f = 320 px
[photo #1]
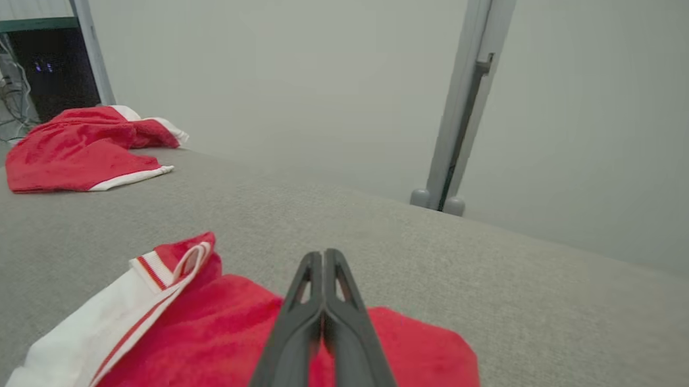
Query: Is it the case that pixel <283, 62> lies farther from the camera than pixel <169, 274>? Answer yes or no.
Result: yes
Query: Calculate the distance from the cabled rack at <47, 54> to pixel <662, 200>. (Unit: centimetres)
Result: It comes to 272.2 cm.
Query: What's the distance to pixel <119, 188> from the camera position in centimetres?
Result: Somewhere near 35.3 cm.
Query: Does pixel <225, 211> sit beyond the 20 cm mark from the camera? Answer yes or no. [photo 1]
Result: yes
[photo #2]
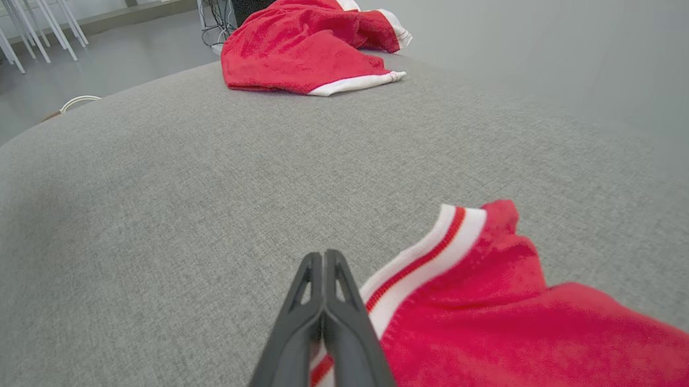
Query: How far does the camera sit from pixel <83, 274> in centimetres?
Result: 16.0 cm.
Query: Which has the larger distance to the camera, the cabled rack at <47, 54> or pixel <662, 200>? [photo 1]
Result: My answer is the cabled rack at <47, 54>.
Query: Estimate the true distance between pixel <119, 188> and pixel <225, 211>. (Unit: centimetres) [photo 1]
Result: Around 14.2 cm.
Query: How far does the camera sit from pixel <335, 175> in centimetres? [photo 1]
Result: Somewhere near 80.8 cm.
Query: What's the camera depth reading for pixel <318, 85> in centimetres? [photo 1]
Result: The depth is 73.7 cm.
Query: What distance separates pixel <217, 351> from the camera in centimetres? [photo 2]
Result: Its depth is about 12.2 cm.
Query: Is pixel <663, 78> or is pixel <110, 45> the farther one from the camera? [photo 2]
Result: Pixel <110, 45> is further.
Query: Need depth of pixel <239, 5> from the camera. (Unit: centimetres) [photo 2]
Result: Estimated at 210.3 cm.
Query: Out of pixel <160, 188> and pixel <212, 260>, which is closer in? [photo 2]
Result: Pixel <212, 260>, I think.
